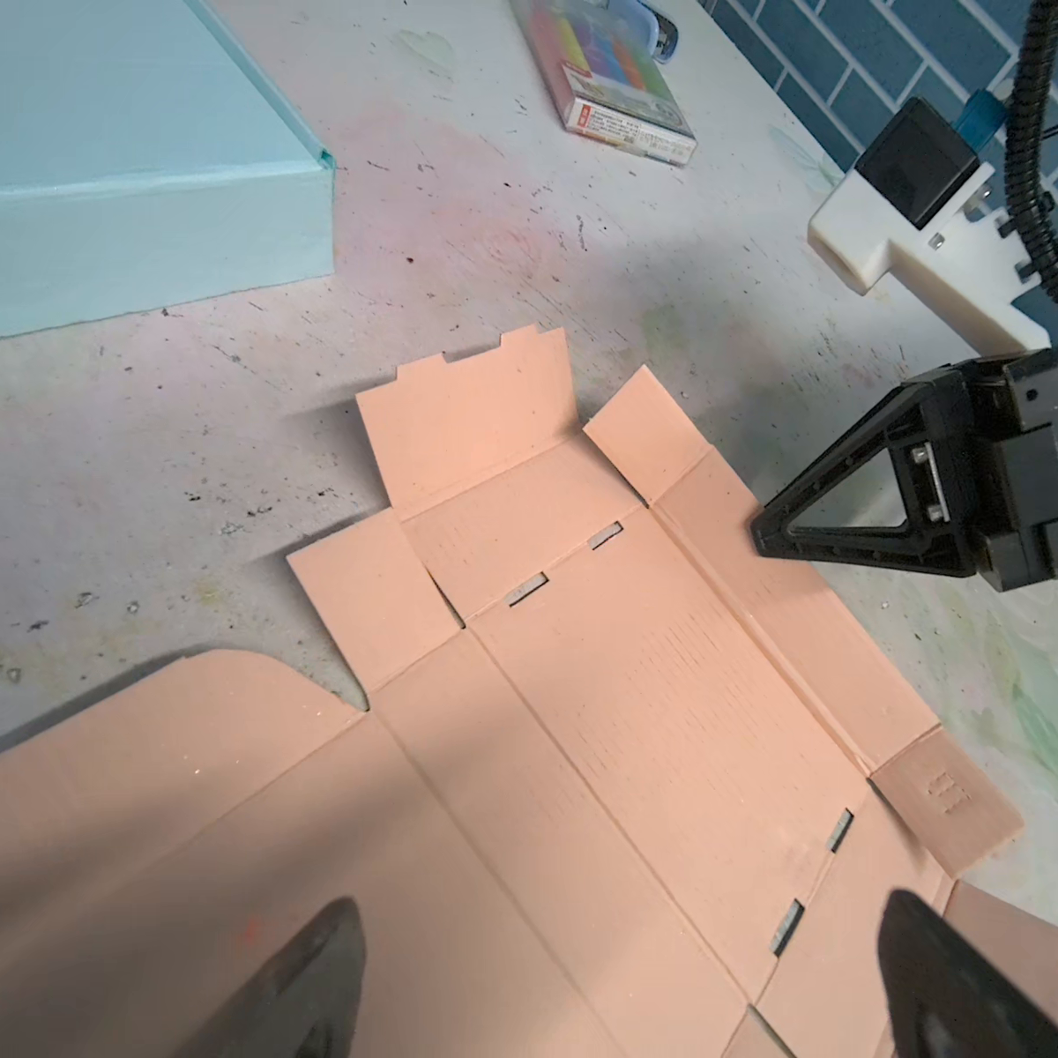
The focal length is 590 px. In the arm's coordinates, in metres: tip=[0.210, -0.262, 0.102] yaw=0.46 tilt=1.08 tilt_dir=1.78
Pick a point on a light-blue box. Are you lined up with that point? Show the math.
Light-blue box: at (55, 163)
Spot straight below the gripper: (465, 945)
Offset right in the picture ≈ -0.154 m
Offset up in the picture ≈ 0.181 m
Picture right, in the arm's axes = (cos(yaw), sin(yaw)) = (cos(0.46), sin(0.46)) = (0.896, 0.444)
Picture up, in the arm's axes = (-sin(yaw), cos(yaw)) = (-0.444, 0.896)
Move = offset right × picture right + offset up × picture up = -0.154 × (0.896, 0.444) + 0.181 × (-0.444, 0.896) = (-0.218, 0.094) m
Goal = tip + move = (0.210, -0.262) + (-0.218, 0.094) = (-0.008, -0.168) m
Distance to move = √((-0.218)² + 0.094²) = 0.237 m
Lined up (within 0.02 m)? 0.237 ≥ 0.02, so no
